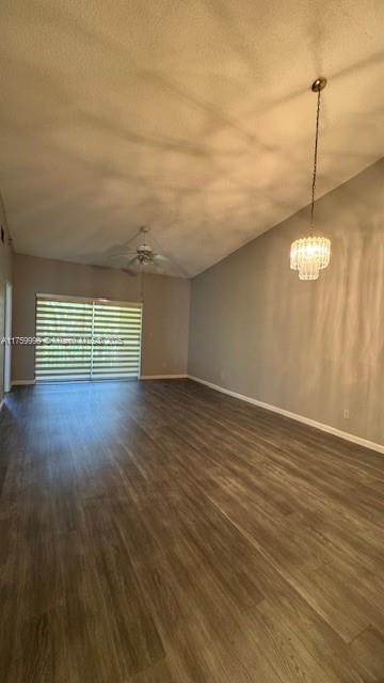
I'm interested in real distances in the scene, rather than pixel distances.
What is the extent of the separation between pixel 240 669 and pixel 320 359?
12.3 ft

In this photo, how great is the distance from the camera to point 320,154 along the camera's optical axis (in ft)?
11.7

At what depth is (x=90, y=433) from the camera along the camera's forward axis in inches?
142

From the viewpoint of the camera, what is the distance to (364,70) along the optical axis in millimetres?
2535

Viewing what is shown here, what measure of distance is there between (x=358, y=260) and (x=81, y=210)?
13.6 ft

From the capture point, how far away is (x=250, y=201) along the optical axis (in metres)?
4.54

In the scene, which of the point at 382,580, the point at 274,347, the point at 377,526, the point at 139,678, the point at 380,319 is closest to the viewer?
the point at 139,678

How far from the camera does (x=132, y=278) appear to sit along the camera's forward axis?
23.9 ft

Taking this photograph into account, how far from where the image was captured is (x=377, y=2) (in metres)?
2.02

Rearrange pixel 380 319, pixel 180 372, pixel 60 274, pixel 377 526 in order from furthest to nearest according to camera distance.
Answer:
pixel 180 372 → pixel 60 274 → pixel 380 319 → pixel 377 526

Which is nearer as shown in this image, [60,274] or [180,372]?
[60,274]

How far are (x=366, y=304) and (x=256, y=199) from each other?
228cm

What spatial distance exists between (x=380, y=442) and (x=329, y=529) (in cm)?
199

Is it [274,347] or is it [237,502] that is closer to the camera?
[237,502]

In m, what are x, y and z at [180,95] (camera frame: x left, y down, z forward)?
(0.10, -2.26, 2.64)

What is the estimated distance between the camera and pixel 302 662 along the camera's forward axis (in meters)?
1.21

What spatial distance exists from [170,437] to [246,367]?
263cm

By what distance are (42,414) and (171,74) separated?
4370mm

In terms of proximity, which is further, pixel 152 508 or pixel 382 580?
pixel 152 508

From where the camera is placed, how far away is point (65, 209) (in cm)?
444

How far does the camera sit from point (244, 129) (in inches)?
123

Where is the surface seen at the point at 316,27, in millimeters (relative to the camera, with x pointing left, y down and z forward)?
(-926, -2340, 2143)

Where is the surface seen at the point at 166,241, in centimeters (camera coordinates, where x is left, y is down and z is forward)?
(50, -199, 574)
